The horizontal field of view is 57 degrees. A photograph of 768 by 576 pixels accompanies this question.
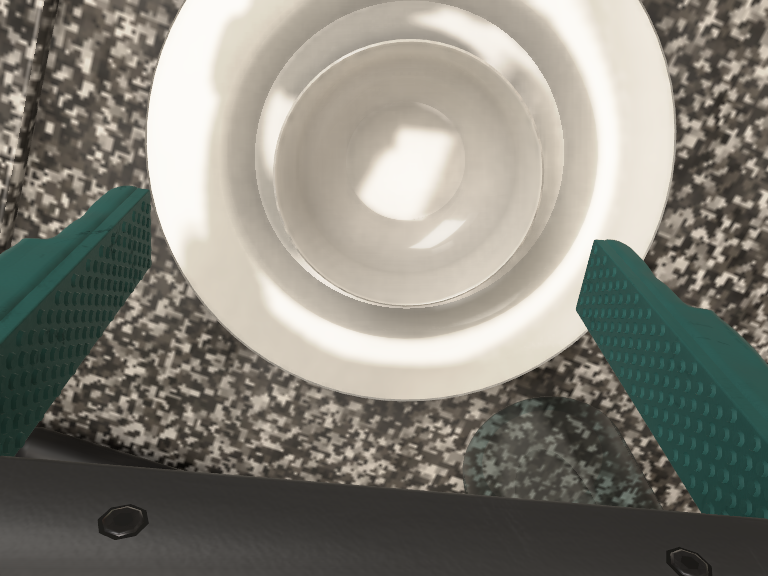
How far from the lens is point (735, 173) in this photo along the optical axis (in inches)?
14.36

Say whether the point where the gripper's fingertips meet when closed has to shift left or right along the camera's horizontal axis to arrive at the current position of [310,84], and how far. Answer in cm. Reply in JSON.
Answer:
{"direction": "left", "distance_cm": 2.8}

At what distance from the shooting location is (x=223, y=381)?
410 mm

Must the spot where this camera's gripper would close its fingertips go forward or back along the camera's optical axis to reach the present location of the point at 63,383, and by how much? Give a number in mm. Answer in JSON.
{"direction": "back", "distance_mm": 61}

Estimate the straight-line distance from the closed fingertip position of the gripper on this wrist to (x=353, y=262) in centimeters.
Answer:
14.0

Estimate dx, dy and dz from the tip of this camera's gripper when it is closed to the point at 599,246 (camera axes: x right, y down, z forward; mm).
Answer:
(66, -1, -5)

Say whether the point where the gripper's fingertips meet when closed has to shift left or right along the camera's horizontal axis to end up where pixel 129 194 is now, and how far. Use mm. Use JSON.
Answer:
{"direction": "left", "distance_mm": 66}

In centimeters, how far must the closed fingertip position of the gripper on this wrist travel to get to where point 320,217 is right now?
14.4

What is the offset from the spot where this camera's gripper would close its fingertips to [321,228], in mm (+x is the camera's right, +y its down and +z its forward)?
(-27, -19, 137)

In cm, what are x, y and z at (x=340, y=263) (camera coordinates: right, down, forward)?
(-2.1, -1.2, 34.0)

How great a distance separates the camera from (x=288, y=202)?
32.2cm

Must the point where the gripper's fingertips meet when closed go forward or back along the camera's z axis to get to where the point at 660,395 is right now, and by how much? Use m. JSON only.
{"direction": "back", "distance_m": 0.052}

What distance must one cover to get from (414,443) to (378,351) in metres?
0.08

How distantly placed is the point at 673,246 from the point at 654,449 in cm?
13.1

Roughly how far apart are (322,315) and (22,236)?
0.17m

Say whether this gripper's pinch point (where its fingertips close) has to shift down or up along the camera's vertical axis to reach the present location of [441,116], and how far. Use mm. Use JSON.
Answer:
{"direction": "up", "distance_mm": 73}

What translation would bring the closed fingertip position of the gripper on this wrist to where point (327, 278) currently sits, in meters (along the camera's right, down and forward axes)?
(-0.023, 0.006, 0.119)

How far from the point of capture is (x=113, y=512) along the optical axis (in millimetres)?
70

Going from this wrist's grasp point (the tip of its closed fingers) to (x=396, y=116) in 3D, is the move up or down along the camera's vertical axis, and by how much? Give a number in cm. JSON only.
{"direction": "up", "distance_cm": 7.3}

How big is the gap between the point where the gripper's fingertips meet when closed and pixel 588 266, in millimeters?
65
